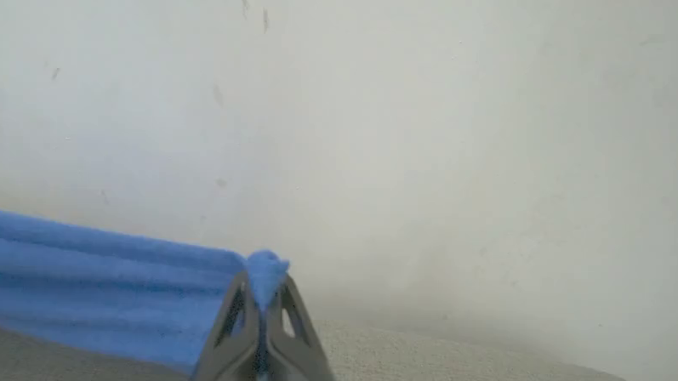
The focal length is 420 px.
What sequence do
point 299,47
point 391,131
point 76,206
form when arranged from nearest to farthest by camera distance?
1. point 299,47
2. point 391,131
3. point 76,206

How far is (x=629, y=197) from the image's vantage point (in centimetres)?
39.9

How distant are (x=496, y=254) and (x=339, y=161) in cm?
18.7

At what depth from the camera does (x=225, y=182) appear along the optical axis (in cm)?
39.6

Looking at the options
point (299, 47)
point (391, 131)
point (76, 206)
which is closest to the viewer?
point (299, 47)

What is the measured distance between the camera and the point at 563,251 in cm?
43.7

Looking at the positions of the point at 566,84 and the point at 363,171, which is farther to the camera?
the point at 363,171

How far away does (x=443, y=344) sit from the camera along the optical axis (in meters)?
0.366

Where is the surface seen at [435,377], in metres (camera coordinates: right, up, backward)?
(0.075, -0.146, -0.332)

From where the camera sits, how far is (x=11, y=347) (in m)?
0.245

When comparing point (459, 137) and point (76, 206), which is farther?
point (76, 206)

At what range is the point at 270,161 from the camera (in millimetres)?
383

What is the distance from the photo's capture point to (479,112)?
14.02 inches

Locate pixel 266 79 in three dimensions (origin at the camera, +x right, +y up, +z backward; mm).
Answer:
(-58, 88, -338)

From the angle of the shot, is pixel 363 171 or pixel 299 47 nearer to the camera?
pixel 299 47

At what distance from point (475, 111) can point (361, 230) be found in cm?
15.0

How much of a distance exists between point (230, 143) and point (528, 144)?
24.8 cm

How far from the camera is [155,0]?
0.302m

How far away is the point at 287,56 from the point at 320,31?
0.099 ft

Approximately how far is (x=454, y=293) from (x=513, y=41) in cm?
26.4

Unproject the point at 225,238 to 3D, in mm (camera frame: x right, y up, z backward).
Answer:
(-121, -51, -437)

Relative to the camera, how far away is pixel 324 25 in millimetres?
318

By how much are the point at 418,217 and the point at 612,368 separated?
0.337 m
